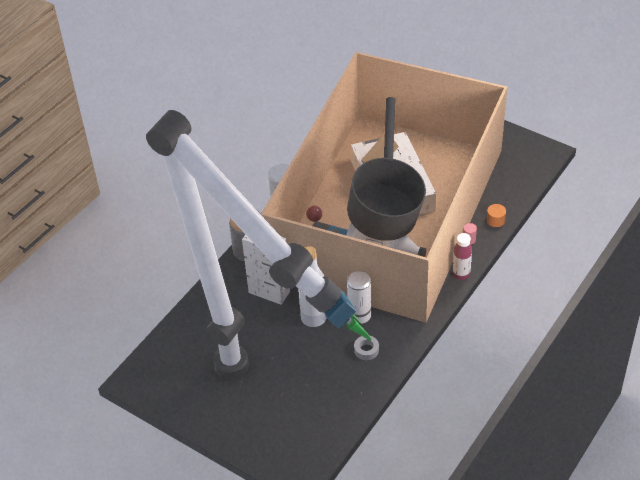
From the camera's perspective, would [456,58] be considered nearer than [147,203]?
No

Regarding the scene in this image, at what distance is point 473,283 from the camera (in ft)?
9.767

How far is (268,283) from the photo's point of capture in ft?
9.573

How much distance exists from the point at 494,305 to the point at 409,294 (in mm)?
1308

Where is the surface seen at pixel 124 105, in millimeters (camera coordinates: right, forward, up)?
(-747, 4819, 514)

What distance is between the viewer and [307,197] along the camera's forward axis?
313.0 centimetres

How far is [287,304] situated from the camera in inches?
116.42

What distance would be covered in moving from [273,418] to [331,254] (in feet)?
1.291

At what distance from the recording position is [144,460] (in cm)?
376.8

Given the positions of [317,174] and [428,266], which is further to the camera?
[317,174]

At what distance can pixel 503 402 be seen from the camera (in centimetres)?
262.4

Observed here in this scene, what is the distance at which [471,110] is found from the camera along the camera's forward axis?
3197 mm

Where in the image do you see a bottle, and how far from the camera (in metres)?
[462,257], 2.925 metres

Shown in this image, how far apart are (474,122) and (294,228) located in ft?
2.141

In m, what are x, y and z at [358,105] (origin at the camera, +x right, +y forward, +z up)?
(0.102, 3.340, 0.356)

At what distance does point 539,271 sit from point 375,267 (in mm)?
1493

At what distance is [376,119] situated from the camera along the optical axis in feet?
10.997

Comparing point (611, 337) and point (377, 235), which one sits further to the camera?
point (611, 337)
